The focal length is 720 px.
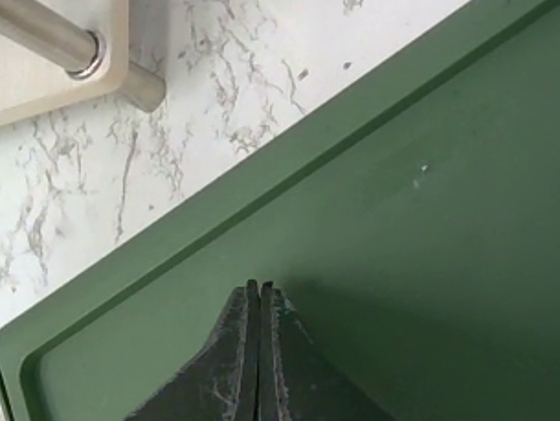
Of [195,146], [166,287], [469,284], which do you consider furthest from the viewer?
[195,146]

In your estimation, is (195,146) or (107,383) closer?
(107,383)

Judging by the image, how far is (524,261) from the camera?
133mm

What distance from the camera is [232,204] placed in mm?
154

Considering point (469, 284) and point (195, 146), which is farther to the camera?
point (195, 146)

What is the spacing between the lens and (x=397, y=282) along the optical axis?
0.141 meters

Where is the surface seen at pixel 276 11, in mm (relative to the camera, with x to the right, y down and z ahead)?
(-2, -119, 433)

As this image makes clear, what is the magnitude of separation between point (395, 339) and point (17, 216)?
0.411 meters

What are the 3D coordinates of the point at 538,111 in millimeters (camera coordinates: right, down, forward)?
(49, -19, 136)

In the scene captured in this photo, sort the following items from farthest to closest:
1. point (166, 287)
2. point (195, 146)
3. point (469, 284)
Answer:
1. point (195, 146)
2. point (166, 287)
3. point (469, 284)

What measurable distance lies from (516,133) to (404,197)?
0.024 meters

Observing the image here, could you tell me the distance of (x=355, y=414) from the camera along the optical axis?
0.282 ft

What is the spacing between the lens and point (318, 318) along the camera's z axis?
0.145 metres

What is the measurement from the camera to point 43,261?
475 millimetres

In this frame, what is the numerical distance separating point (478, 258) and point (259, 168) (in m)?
0.049

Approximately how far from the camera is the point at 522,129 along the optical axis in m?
0.137

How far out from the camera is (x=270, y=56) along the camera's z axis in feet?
1.405

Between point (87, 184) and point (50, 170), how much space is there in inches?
1.43

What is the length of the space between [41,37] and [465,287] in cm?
30.8

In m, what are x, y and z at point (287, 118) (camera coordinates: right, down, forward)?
(0.004, -0.052, 0.413)

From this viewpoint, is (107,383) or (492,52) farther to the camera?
(107,383)

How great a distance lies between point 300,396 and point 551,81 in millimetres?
82

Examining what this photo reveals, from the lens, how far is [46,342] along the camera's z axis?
176 millimetres
